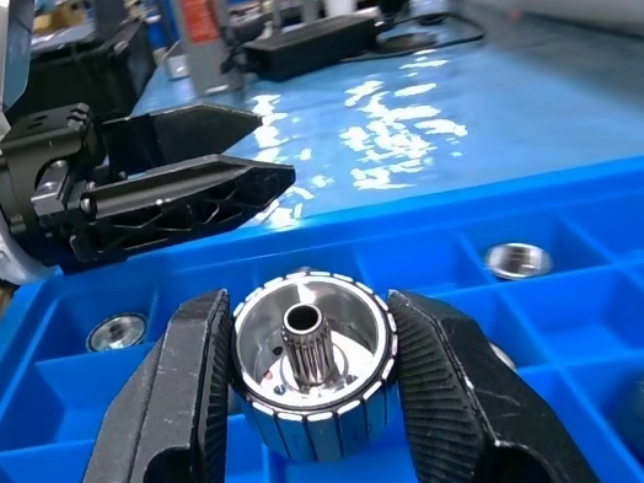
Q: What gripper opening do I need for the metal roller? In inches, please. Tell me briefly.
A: Side to side, the width of the metal roller is about 1.2 in.
